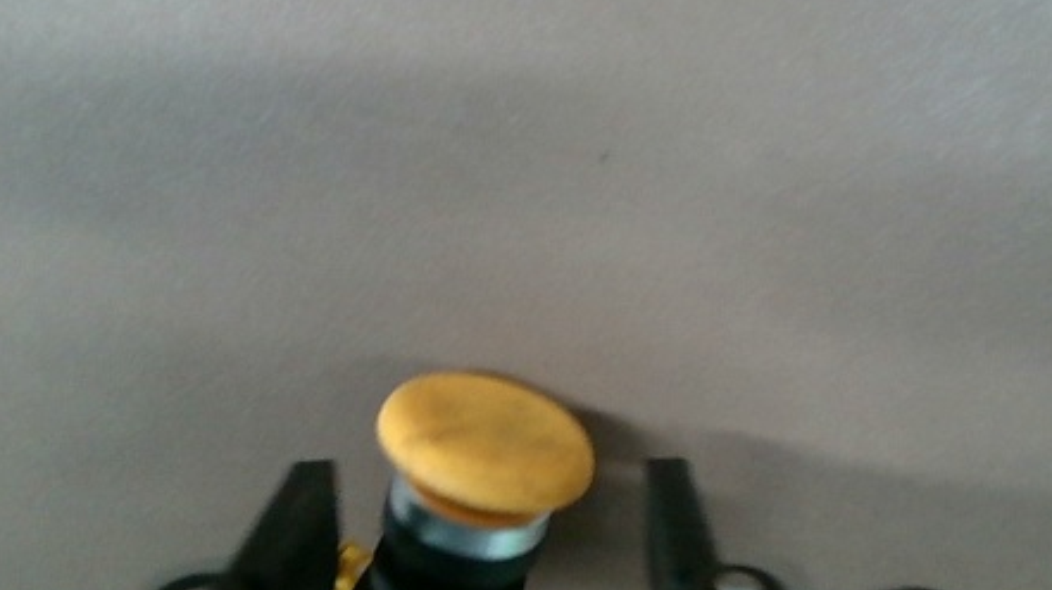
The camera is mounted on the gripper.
object width the button = 3.7 cm
the button distance from lens = 15.5 cm
